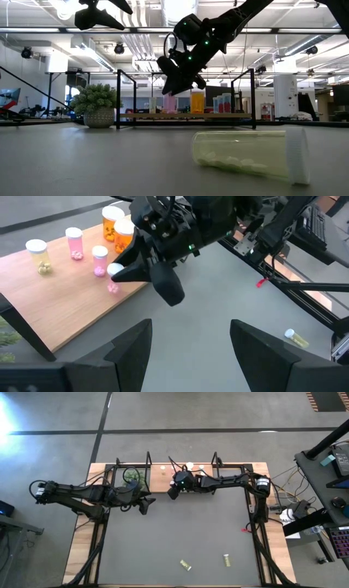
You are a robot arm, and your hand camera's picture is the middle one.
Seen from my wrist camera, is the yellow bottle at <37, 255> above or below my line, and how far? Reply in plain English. The end-effector-frame vertical offset from the gripper line to the yellow bottle at <37, 255> comes out to 22 mm up.
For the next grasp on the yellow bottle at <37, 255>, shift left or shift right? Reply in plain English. The yellow bottle at <37, 255> is positioned to the gripper's left.
